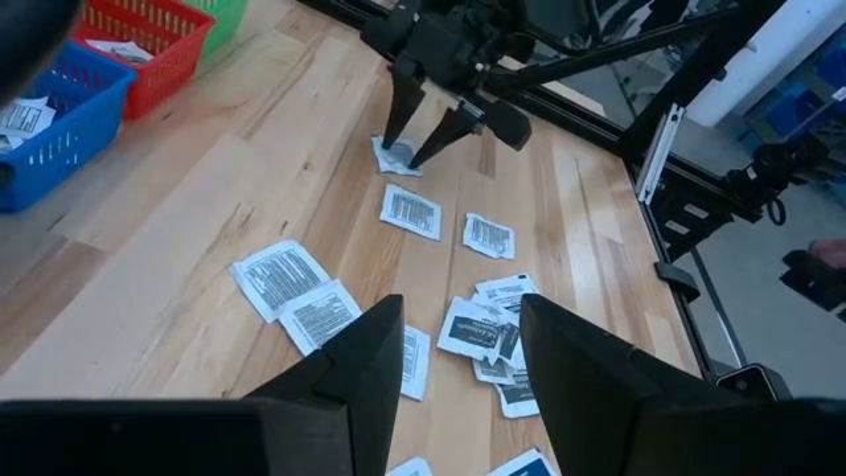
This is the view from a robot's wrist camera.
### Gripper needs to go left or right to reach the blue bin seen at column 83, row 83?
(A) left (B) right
(A) left

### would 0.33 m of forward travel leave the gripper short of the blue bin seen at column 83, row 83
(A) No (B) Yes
(A) No

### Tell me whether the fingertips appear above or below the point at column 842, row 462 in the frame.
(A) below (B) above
(B) above

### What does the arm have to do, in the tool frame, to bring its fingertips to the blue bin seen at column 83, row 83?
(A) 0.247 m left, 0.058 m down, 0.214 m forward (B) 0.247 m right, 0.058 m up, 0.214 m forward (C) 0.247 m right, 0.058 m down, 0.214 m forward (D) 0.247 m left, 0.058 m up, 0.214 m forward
(D) 0.247 m left, 0.058 m up, 0.214 m forward

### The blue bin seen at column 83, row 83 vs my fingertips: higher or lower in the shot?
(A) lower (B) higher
(B) higher

